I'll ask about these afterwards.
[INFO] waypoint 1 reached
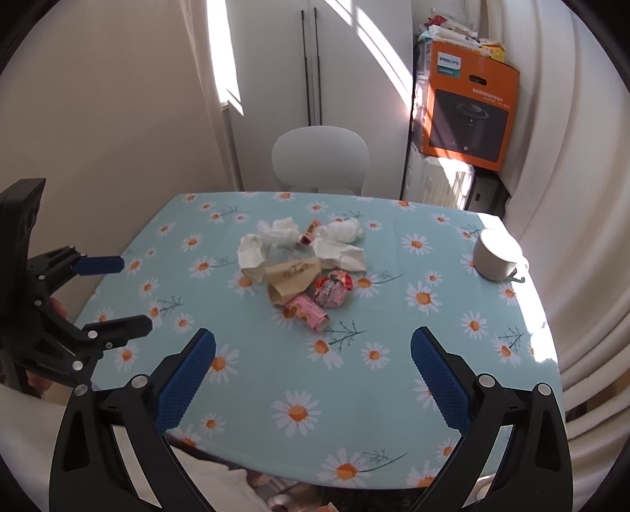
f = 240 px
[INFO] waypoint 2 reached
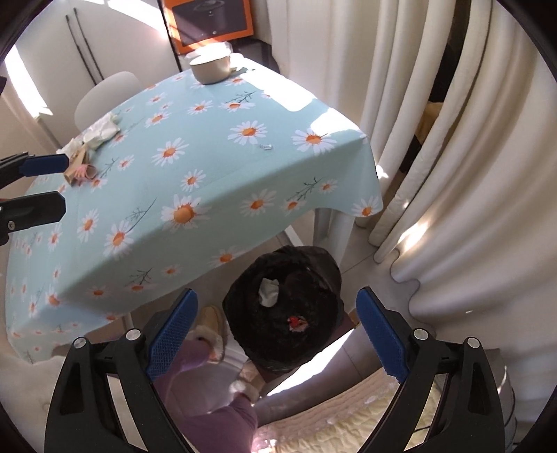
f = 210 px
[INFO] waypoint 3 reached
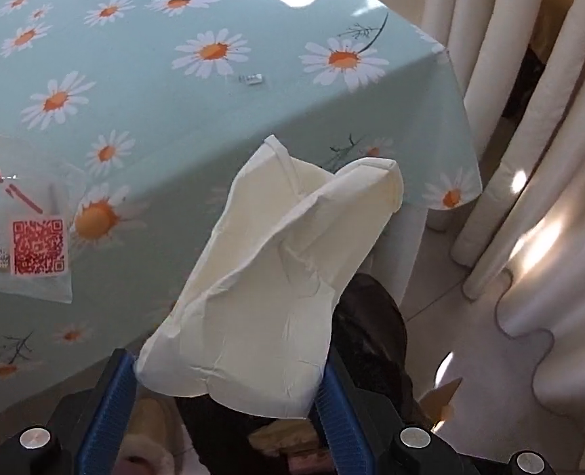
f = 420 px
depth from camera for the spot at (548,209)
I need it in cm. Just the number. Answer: 61.5
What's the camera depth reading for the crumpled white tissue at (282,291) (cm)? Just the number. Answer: 11.0
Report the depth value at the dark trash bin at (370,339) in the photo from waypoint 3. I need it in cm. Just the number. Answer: 47.0
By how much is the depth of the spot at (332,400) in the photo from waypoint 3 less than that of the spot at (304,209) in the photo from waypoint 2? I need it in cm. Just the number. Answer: 28.5
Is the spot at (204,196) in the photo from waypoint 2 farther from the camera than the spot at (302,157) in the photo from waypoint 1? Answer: no
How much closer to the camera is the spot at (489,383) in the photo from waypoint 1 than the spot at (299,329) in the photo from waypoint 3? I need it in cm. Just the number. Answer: 4.8
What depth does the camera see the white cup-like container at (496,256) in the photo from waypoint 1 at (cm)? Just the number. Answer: 33.3
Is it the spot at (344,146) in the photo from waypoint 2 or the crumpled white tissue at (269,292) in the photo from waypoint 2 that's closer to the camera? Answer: spot at (344,146) in the photo from waypoint 2
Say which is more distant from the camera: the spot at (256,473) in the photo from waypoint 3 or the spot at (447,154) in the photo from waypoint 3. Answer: spot at (256,473) in the photo from waypoint 3
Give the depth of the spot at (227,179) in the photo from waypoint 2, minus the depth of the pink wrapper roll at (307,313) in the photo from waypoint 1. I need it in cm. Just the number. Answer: -7.1
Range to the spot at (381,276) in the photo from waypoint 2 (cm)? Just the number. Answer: 88.6
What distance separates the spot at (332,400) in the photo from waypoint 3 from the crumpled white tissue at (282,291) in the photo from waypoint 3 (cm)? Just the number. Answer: 3.1
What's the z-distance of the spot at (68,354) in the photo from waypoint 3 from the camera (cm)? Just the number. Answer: 31.8
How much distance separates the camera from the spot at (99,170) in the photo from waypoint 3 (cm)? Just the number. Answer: 24.5
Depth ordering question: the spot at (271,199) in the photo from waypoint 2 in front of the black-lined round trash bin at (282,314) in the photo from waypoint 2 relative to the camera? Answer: yes
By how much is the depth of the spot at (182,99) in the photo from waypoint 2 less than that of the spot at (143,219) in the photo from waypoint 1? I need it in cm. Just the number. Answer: 18.1
